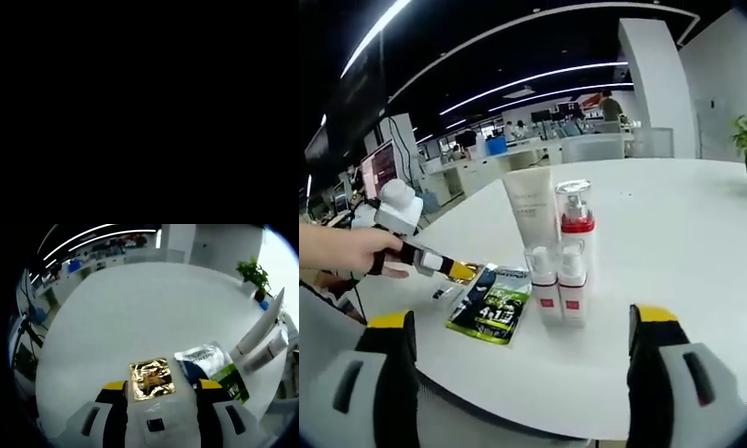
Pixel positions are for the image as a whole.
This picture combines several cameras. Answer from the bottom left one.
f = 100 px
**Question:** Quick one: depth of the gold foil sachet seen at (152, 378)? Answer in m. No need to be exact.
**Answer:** 0.15 metres

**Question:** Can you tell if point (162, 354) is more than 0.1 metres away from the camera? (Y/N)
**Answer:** Y

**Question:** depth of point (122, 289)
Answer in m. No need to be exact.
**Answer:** 0.32 metres

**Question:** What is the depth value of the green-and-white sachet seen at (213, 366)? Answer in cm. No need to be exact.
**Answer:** 16 centimetres

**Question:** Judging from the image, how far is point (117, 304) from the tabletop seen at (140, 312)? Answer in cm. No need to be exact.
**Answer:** 9 centimetres

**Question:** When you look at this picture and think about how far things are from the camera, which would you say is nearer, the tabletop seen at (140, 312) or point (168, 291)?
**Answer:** the tabletop seen at (140, 312)

